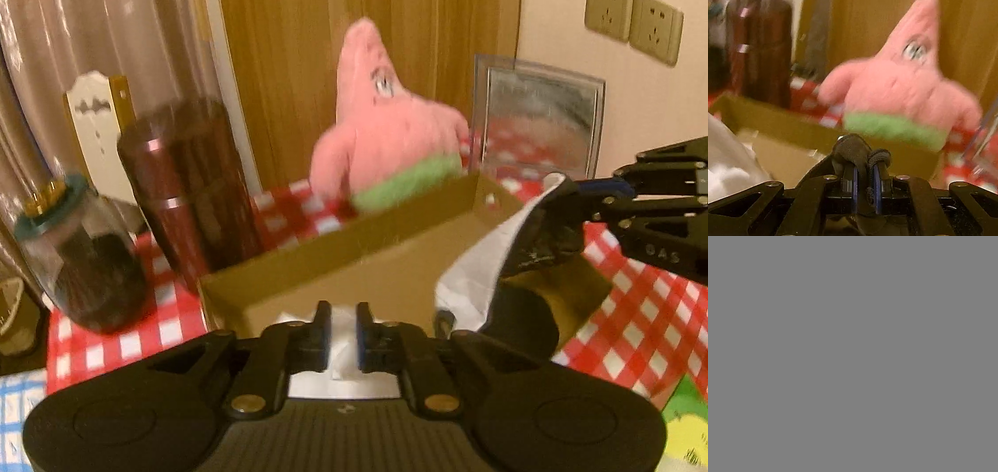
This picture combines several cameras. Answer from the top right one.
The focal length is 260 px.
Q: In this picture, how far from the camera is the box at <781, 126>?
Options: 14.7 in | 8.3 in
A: 14.7 in
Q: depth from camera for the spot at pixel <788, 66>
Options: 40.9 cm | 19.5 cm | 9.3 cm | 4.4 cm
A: 40.9 cm
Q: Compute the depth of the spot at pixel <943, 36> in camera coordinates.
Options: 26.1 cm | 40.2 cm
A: 40.2 cm
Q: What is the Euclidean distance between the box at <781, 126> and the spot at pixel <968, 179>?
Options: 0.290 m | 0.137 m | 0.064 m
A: 0.290 m
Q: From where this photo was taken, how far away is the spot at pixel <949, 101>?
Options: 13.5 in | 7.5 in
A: 13.5 in
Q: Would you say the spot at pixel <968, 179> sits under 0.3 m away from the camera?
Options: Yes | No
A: No
